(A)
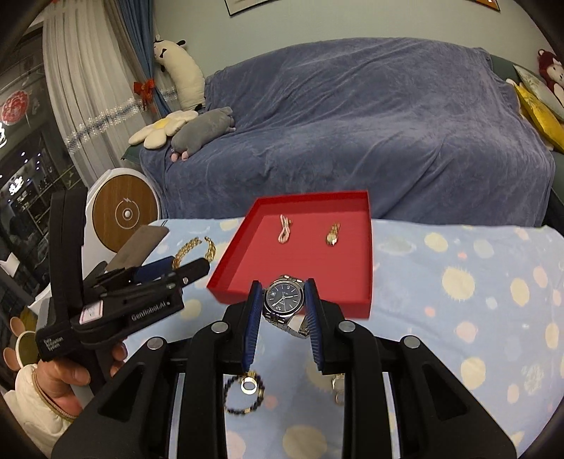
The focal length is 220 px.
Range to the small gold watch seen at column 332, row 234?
Approximately 38.8cm.
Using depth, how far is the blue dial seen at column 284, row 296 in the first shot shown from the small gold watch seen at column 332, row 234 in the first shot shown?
Approximately 28.2cm.
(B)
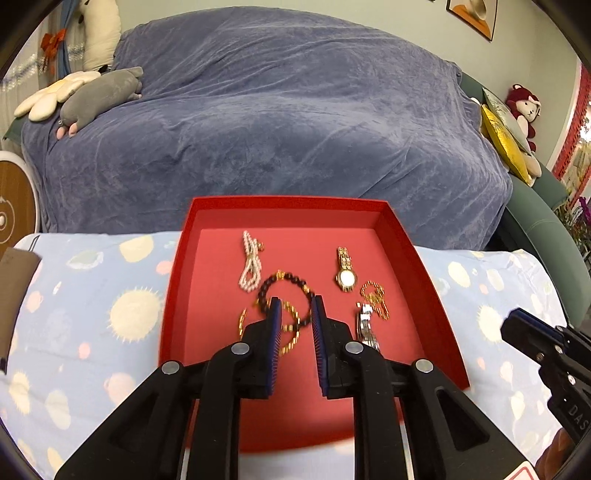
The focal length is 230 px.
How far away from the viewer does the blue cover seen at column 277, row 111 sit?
Approximately 60.4cm.
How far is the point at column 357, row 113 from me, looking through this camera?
Approximately 70.6cm.
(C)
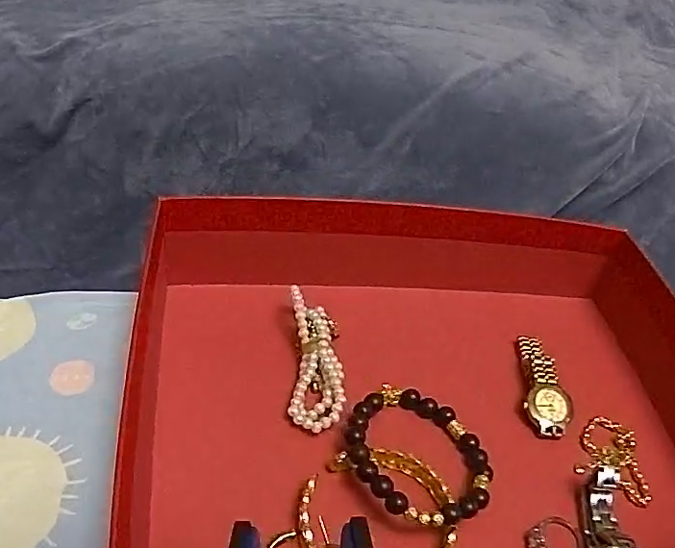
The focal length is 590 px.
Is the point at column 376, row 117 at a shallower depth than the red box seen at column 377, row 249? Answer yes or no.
No.
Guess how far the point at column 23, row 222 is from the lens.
Approximately 65.2cm.
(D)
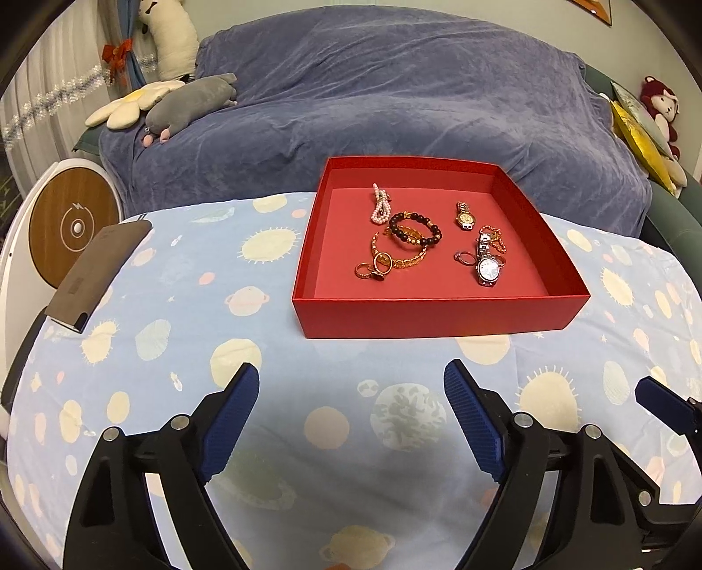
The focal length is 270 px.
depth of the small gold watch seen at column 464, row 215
Approximately 29.7cm.
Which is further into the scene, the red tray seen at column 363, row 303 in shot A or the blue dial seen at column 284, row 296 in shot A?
The red tray.
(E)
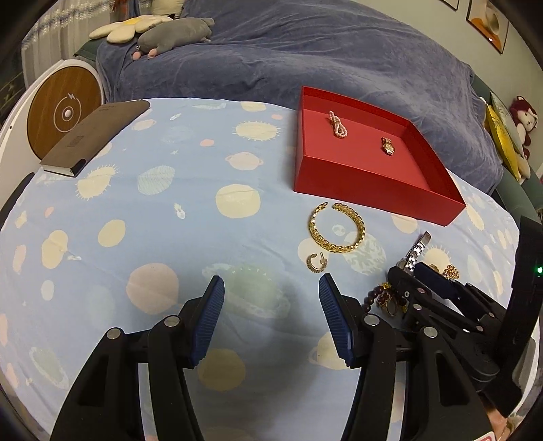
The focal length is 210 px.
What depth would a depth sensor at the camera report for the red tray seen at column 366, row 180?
Approximately 19.7cm.
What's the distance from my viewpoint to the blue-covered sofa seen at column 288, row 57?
Approximately 66.6cm.
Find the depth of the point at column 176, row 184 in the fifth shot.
Approximately 21.0cm.
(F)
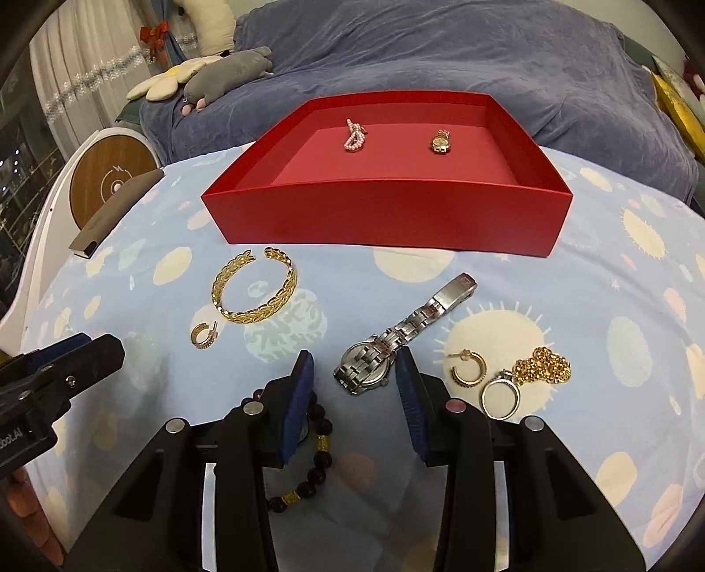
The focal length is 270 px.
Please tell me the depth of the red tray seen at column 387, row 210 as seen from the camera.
Approximately 14.9cm.
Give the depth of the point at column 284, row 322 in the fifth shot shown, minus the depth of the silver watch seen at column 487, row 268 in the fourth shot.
-8.8cm.
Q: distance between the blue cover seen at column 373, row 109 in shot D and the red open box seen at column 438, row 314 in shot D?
Approximately 72.9cm.
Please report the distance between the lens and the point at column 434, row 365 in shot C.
Approximately 26.3cm.
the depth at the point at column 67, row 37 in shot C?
Approximately 61.7cm.
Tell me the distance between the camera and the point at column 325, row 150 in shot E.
Approximately 28.3cm.
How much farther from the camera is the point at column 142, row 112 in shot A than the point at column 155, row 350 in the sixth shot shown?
114.2cm.
